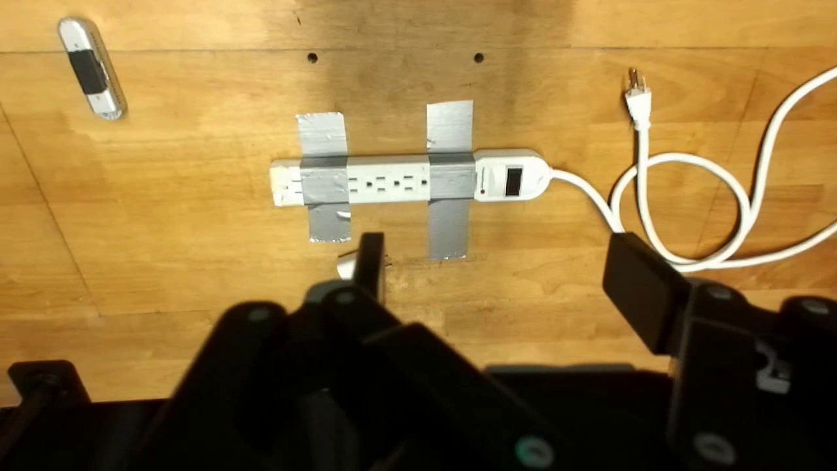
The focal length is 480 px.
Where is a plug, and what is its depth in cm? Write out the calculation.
Location: (637, 95)
Edges: (637, 72), (637, 130)
Apparent size = 130 − 72 = 58 px
Actual size ≈ 5.8 cm
Distance = focal length × actual size ÷ apparent size = 480 × 5.8 ÷ 58 = 48.0 cm
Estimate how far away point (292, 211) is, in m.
0.54
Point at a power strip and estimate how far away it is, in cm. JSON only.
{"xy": [388, 177], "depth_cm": 49.9}
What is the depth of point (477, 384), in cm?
8.0
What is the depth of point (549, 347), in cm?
66.2
